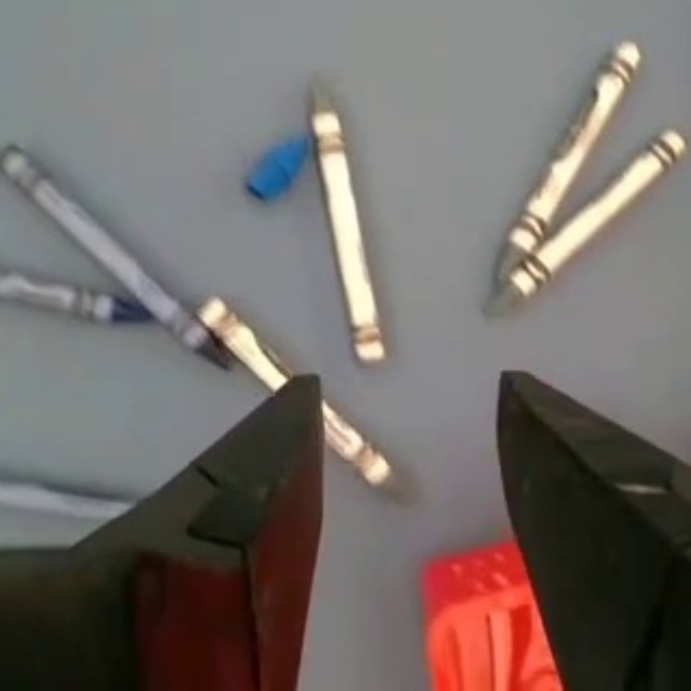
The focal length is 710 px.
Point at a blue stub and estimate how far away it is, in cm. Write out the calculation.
Position in the image: (276, 167)
Opposite edges: (252, 195), (309, 138)
Span in pixels = √((309 − 252)² + (195 − 138)²) = 81 px
Real span ≈ 2.6 cm
Distance = focal length × real span ÷ span in pixels = 710 × 2.6 ÷ 81 = 22.8 cm
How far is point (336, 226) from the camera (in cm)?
22.1
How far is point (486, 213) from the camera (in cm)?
23.5
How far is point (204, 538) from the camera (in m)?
0.061
